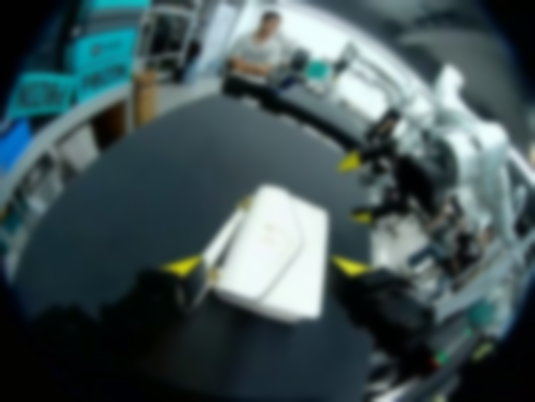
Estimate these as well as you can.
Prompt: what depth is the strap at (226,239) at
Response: 27.3 centimeters

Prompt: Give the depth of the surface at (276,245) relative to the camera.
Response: 23.7 centimeters

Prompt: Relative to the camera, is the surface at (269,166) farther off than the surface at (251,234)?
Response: yep

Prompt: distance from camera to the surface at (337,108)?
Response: 162.8 centimeters

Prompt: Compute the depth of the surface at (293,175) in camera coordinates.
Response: 46.2 centimeters

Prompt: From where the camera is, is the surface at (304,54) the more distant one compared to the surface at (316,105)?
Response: yep

